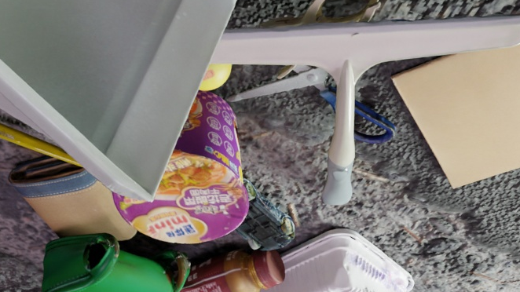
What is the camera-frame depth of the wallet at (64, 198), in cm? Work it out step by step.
Opposite edges: (35, 157), (119, 240)
Real size across the view: about 11.7 cm
Size in the image = sqrt((119 - 35)^2 + (240 - 157)^2) = 118 px
Focal length: about 720 px
Depth = focal length * real size / size in the image = 720 * 11.7 / 118 = 71.4 cm
